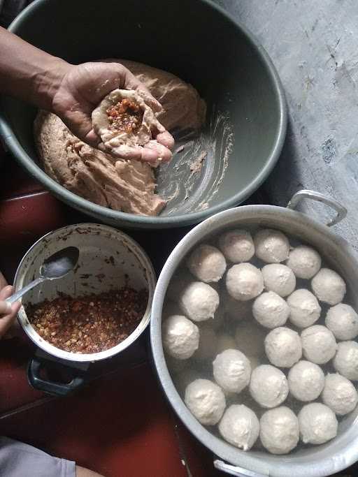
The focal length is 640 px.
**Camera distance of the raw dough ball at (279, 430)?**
I'd estimate 0.783 m.

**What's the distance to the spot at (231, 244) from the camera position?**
Roughly 0.839 m.

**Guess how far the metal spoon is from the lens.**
It's 0.903 m away.

